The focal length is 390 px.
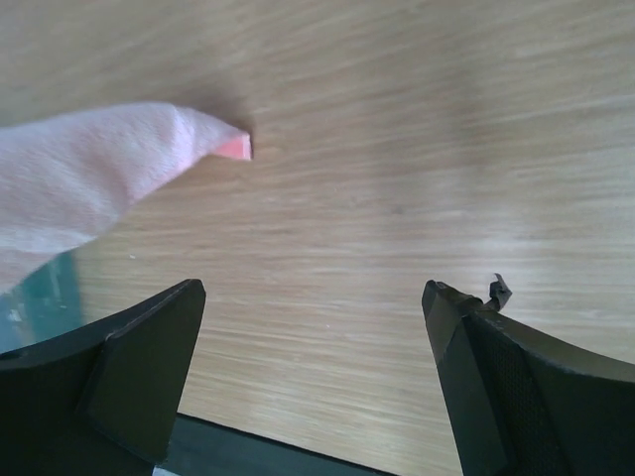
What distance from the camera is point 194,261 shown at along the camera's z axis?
1.297 ft

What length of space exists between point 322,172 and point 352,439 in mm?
252

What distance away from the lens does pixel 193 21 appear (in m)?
0.31

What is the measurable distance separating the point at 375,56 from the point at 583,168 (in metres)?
0.14

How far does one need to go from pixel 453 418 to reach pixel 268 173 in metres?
0.24

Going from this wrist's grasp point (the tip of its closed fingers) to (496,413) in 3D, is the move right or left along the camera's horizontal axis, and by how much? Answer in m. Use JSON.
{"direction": "right", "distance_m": 0.044}

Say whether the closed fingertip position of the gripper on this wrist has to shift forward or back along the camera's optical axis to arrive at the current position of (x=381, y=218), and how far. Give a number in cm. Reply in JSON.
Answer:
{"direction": "forward", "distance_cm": 13.5}

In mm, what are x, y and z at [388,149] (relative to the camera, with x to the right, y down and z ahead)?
(48, -61, 266)

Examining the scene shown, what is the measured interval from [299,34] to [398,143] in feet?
0.34

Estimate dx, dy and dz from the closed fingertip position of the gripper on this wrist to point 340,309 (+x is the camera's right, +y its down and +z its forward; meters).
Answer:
(0.021, 0.043, 0.177)

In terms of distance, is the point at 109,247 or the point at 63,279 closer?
the point at 109,247

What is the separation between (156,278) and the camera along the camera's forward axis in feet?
1.43

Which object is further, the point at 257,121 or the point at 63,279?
the point at 63,279

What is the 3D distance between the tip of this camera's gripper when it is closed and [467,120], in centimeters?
15.7

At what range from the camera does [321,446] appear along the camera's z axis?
388mm

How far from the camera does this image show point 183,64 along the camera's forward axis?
330mm

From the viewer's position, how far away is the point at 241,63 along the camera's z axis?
30.2 cm

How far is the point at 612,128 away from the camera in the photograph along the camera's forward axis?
0.672 feet

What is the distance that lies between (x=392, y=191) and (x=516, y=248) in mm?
88

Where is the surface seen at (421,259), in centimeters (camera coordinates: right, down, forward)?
(7.3, 1.6, 27.9)

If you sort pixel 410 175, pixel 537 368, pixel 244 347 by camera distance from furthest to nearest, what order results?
pixel 244 347
pixel 410 175
pixel 537 368

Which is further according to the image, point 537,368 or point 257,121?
point 257,121

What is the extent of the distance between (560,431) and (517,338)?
0.076ft

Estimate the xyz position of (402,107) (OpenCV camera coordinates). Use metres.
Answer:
(0.055, -0.085, 0.254)

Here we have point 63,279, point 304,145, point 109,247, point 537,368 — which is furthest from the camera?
point 63,279

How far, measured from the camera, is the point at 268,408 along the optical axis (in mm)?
409

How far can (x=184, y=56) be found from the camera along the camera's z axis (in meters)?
0.33
